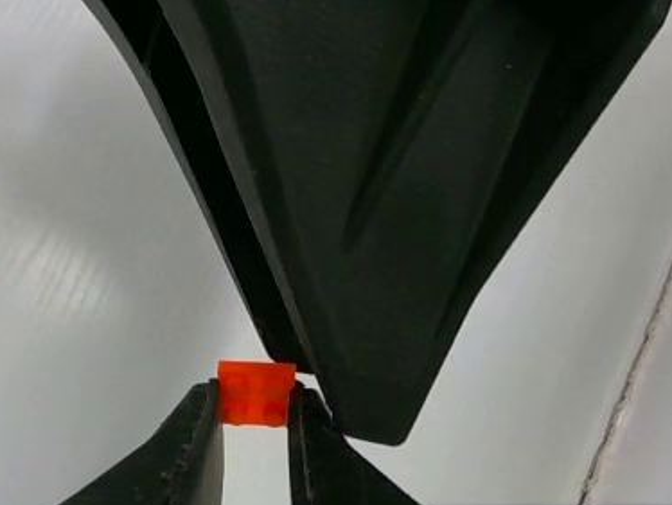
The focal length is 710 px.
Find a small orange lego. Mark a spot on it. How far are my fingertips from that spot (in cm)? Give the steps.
Where the fingertips would meet: at (256, 403), depth ≈ 14.9 cm
Small orange lego: at (252, 387), depth ≈ 14.3 cm
Forward = object depth - fingertip depth = 14.3 - 14.9 = -0.6 cm
Right of the fingertips ≈ -0.1 cm
Down from the fingertips ≈ -0.4 cm
Distance = sqrt(forward^2 + right^2 + down^2) = sqrt((-0.6)^2 + (-0.1)^2 + (-0.4)^2) = 0.7 cm
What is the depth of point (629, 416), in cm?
38.2
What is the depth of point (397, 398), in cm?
11.2
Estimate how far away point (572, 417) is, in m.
0.375
